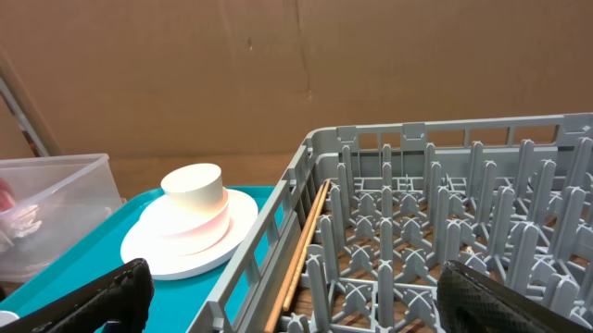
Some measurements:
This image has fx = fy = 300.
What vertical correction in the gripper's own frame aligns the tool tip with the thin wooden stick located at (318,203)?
down: 5.9 inches

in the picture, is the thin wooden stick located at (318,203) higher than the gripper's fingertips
yes

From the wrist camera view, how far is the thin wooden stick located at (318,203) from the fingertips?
roughly 12.7 inches

